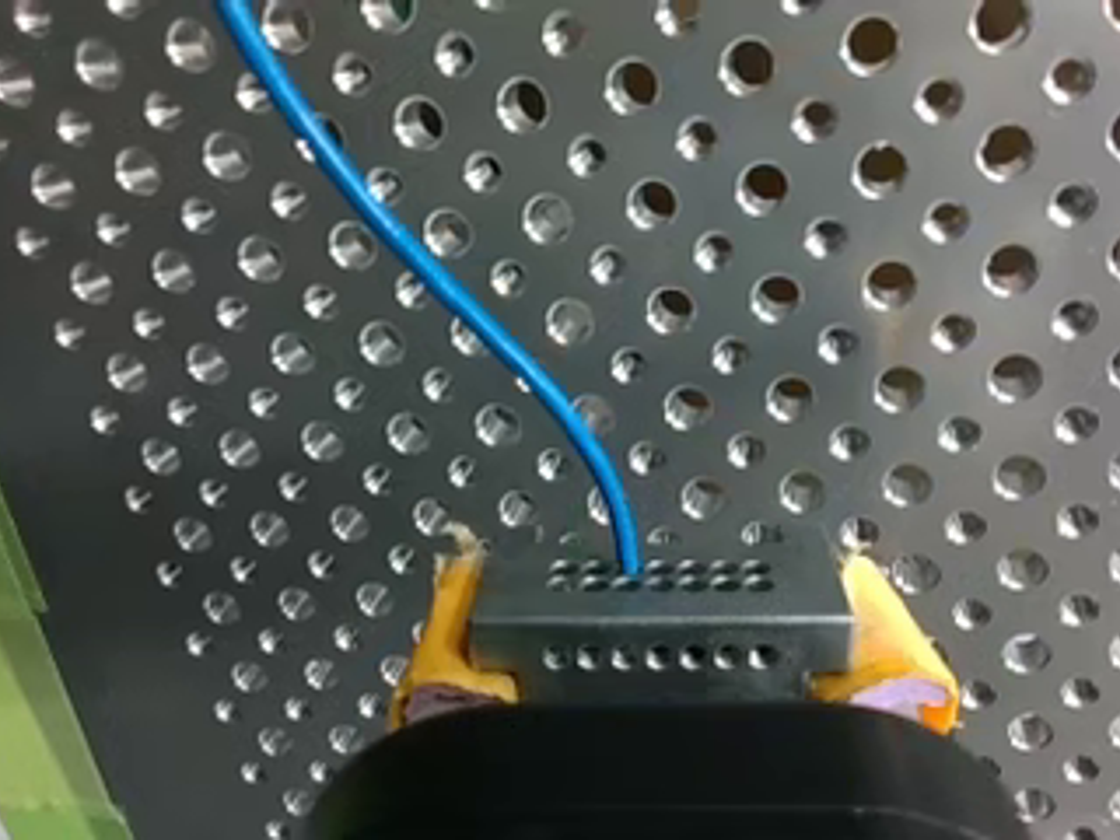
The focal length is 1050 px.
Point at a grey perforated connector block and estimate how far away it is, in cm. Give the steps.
Position in the image: (712, 631)
Edges: (473, 625), (847, 612)
Apparent size = sqrt((847 - 473)^2 + (625 - 612)^2) = 374 px
Actual size: about 4.0 cm
Depth = focal length * actual size / apparent size = 1050 * 4.0 / 374 = 11.2 cm
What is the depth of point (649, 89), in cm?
18.4
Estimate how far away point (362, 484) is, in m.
0.228
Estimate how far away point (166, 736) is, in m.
0.274
